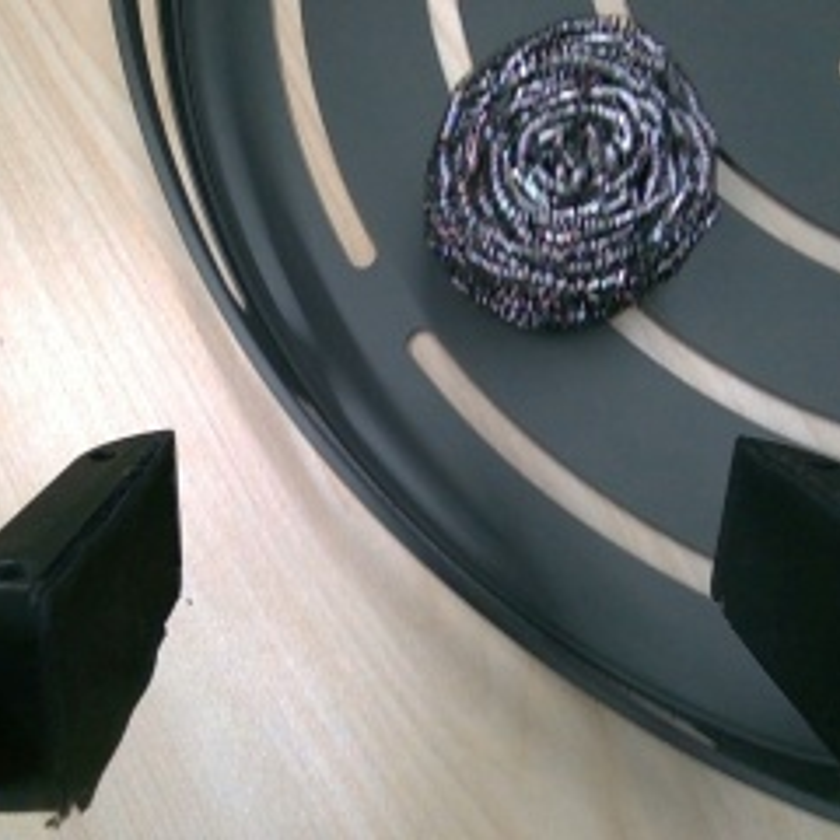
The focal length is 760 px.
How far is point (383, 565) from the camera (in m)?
0.183
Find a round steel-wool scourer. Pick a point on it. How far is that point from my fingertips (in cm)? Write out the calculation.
Where the fingertips would meet: pixel (433, 463), depth ~ 11.2 cm
Round steel-wool scourer: pixel (572, 204), depth ~ 14.6 cm
Ahead = object depth - fingertip depth = 14.6 - 11.2 = 3.4 cm
Right of the fingertips ~ 2.9 cm
Down from the fingertips ~ -4.8 cm
Distance = sqrt(ahead**2 + right**2 + down**2) = sqrt(3.4**2 + 2.9**2 + (-4.8)**2) = 6.6 cm
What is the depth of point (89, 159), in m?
0.203
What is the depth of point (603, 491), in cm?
17.7
